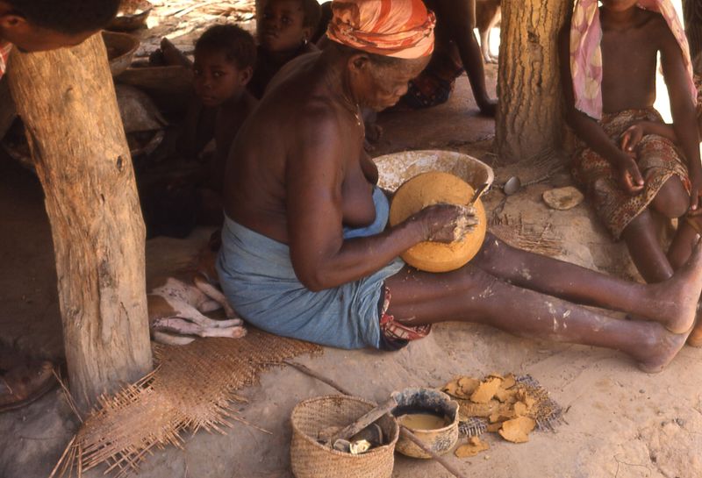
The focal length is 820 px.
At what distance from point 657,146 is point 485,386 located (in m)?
1.48

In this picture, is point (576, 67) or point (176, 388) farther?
point (576, 67)

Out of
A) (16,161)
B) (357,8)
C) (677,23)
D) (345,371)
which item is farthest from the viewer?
(16,161)

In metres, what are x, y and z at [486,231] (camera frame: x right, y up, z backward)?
(0.52, 0.03, -3.18)

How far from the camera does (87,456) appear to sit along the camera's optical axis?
2.53 meters

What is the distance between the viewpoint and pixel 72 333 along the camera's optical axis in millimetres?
2645

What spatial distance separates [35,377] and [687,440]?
7.39ft

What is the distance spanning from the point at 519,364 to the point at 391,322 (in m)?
0.60

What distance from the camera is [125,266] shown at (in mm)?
2613

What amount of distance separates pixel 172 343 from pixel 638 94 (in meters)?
2.46

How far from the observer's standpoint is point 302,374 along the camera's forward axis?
2.85 metres

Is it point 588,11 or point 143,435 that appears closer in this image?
point 143,435

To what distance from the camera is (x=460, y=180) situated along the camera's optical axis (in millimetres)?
2955

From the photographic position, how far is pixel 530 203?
13.0 ft

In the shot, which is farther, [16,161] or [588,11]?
[16,161]

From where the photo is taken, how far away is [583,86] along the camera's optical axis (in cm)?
388

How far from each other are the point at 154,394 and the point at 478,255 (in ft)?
4.25

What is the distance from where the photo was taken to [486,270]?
3.14 m

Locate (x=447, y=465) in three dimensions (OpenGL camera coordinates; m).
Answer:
(0.29, -0.68, -2.46)

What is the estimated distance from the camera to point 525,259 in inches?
124

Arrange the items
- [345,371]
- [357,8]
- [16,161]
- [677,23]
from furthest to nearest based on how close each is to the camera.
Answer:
[16,161] > [677,23] > [345,371] > [357,8]

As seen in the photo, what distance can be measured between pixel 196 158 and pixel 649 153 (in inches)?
94.2

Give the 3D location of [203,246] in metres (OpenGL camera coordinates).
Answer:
(-0.68, -0.03, -3.79)
